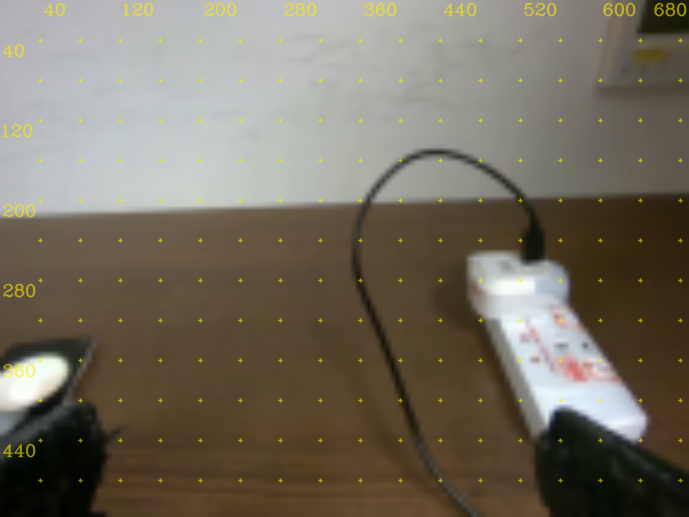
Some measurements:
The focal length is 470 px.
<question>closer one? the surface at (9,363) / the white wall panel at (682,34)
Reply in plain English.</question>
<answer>I'd say the surface at (9,363).</answer>
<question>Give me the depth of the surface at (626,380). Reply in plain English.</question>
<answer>Depth: 33.9 cm.</answer>
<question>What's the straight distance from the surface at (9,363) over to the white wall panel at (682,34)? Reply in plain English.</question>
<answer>It's about 74.3 cm.</answer>
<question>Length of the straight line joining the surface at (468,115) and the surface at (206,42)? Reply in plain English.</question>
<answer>About 32.2 cm, straight-line.</answer>
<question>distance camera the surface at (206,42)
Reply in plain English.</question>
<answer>The camera is 52.4 cm from the surface at (206,42).</answer>
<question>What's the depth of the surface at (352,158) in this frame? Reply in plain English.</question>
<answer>The depth is 59.7 cm.</answer>
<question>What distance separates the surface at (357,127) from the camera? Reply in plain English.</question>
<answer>It's 57.8 cm away.</answer>
